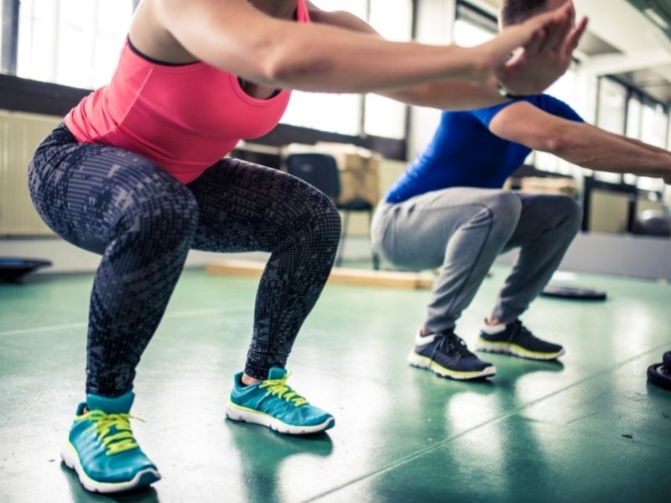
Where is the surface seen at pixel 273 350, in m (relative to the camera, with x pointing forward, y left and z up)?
(1.35, 0.13, -0.20)

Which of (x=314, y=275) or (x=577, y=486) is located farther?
(x=314, y=275)

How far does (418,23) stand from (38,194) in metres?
6.67

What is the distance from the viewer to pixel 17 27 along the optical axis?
3.81 metres

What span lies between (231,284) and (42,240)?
1.20 meters

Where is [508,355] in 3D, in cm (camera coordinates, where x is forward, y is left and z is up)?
(213, -56, -33)

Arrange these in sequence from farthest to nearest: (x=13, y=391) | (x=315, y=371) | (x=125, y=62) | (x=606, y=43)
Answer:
(x=606, y=43)
(x=315, y=371)
(x=13, y=391)
(x=125, y=62)

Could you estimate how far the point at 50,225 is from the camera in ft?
3.85

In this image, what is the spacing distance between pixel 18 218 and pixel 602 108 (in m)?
9.58

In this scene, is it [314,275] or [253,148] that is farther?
[253,148]

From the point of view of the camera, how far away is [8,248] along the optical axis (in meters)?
3.79

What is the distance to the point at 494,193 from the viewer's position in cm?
182

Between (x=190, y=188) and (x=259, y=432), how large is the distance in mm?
493

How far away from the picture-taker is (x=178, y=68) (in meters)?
1.00

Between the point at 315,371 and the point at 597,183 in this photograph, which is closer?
the point at 315,371

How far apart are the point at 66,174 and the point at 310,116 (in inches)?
201

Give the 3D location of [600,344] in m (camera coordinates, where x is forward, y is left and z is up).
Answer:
(2.40, -0.96, -0.34)

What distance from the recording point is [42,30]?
3.96 metres

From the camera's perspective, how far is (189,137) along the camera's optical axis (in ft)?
3.61

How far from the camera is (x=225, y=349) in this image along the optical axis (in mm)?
2045

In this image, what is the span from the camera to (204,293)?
3.31 metres

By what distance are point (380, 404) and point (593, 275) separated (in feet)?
15.4

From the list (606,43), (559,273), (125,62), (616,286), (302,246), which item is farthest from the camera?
(606,43)
